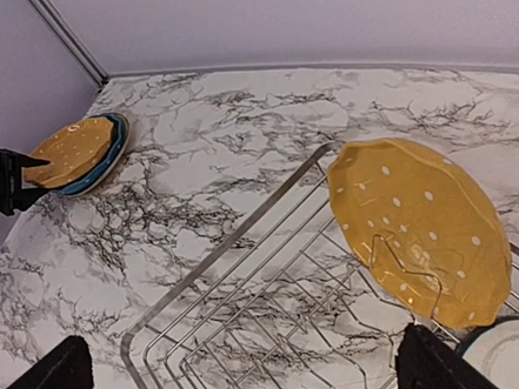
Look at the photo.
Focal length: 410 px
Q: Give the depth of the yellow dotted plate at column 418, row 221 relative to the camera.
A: 0.306m
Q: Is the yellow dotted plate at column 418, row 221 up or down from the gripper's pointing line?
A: Down
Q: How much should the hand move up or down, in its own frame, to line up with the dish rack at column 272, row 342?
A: Down: 0.275m
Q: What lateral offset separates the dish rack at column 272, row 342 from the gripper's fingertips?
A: Right: 0.038m
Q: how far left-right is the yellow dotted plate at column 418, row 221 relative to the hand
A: Right: 0.148m
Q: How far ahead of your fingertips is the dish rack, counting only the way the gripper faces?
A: 0.217m
